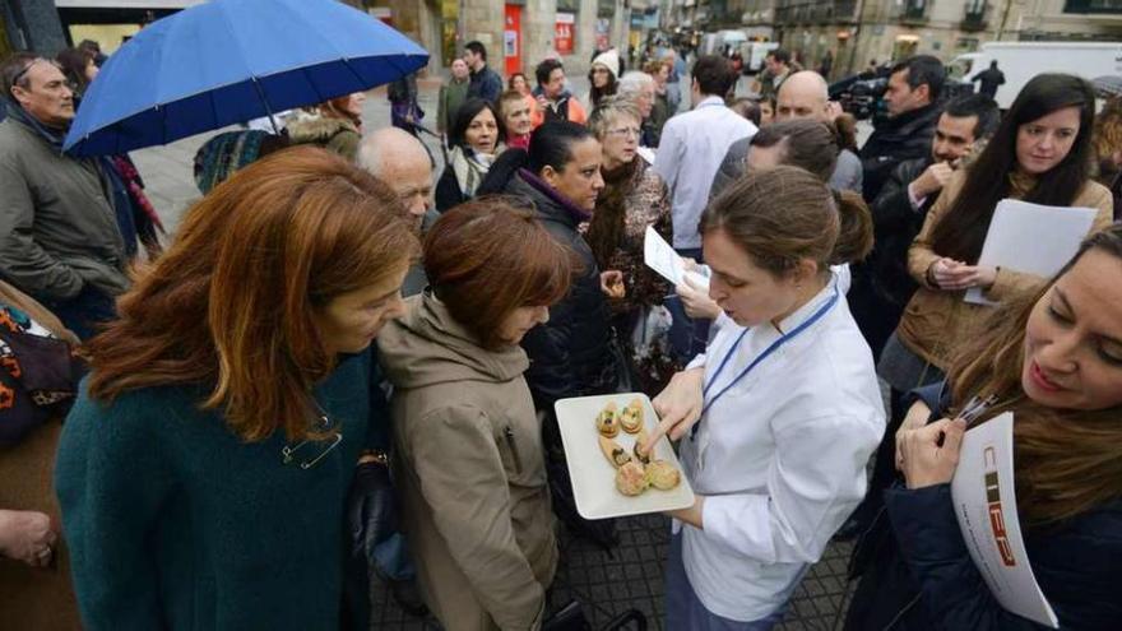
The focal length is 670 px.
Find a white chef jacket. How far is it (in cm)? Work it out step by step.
Location: (779, 455)
Endpoints: (726, 616), (835, 277)
Size in pixels = sqrt((835 - 726)^2 + (616 - 277)^2) = 356 px
Actual size ≈ 57.9 cm
Distance = focal length * actual size / size in pixels = 670 * 57.9 / 356 = 109.0 cm
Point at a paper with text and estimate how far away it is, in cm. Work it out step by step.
Location: (1032, 239)
Endpoints: (967, 292), (1097, 210)
Size in pixels = sqrt((1097 - 967)^2 + (292 - 210)^2) = 154 px
Actual size ≈ 35.0 cm
Distance = focal length * actual size / size in pixels = 670 * 35.0 / 154 = 152.3 cm
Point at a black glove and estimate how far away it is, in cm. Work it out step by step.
Location: (371, 509)
Endpoints: (366, 560), (375, 462)
Size in pixels = sqrt((375 - 366)^2 + (560 - 462)^2) = 98 px
Actual size ≈ 17.1 cm
Distance = focal length * actual size / size in pixels = 670 * 17.1 / 98 = 116.9 cm
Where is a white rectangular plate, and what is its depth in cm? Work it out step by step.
Location: (602, 471)
Endpoints: (560, 400), (655, 511)
Size in pixels = sqrt((655 - 560)^2 + (511 - 400)^2) = 146 px
Actual size ≈ 26.7 cm
Distance = focal length * actual size / size in pixels = 670 * 26.7 / 146 = 122.5 cm
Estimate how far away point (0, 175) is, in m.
1.813
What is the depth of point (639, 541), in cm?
195.9
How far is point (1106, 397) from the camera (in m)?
0.839
